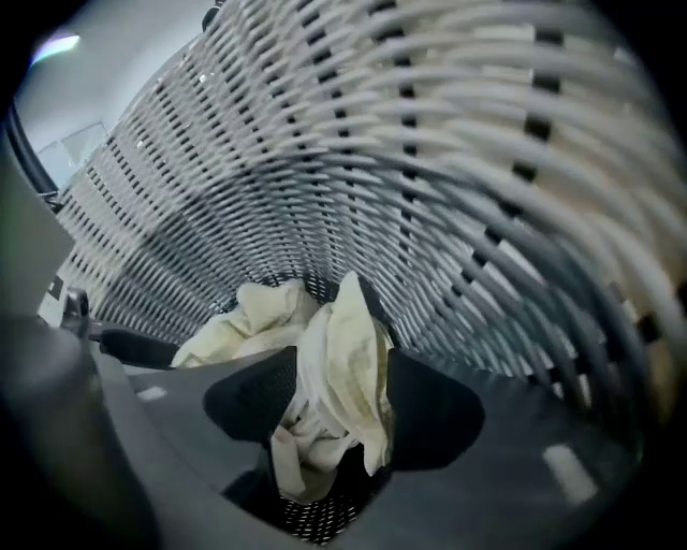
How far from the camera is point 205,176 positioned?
125mm

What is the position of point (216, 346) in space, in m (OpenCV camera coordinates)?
(-0.175, 0.107, 0.181)

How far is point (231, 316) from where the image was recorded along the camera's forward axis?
202 mm

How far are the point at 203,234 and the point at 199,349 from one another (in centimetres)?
16.8

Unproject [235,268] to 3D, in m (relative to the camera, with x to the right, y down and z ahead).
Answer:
(-0.155, -0.003, 0.215)

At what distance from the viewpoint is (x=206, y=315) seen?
0.21m

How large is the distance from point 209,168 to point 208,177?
1.1 cm

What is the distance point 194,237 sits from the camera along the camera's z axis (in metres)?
0.16

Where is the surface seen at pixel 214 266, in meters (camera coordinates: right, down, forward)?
(-0.179, -0.004, 0.195)

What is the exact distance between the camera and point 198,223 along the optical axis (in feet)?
0.51

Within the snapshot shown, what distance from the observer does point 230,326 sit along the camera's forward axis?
7.50 inches

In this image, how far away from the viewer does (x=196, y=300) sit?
0.638ft

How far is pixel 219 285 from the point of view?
0.21 metres

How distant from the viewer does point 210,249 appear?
18.1 centimetres
